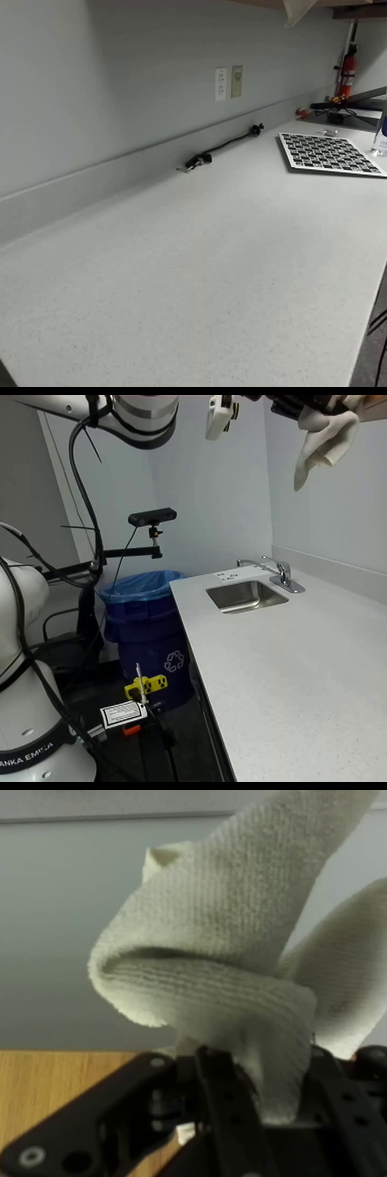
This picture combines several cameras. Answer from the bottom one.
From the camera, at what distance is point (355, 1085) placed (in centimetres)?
10.6

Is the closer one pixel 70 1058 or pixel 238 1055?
pixel 238 1055

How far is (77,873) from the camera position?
0.625 metres

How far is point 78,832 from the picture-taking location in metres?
0.640

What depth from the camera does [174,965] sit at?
0.132 m

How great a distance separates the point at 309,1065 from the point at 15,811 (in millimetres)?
691

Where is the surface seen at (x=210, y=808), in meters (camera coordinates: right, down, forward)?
(0.026, -0.279, 0.634)

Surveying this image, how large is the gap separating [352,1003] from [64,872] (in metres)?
0.571

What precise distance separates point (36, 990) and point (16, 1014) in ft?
0.157

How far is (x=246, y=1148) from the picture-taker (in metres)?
0.080

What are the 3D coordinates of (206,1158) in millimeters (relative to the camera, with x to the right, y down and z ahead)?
(3, 38, 86)

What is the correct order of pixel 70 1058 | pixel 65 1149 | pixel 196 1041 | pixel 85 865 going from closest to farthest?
1. pixel 65 1149
2. pixel 196 1041
3. pixel 70 1058
4. pixel 85 865

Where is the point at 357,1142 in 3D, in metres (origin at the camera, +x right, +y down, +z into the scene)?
(0.033, 0.032, 0.084)

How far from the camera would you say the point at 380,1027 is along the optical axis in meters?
0.579

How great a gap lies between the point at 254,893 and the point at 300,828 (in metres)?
0.024

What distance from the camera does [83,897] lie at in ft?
2.025

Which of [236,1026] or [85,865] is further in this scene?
[85,865]

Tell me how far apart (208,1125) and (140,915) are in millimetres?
71

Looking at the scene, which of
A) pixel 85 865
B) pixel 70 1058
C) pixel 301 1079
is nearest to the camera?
pixel 301 1079

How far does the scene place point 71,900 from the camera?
61.6 cm

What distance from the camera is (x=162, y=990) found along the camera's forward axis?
0.429ft

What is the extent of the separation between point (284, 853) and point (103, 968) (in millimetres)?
70
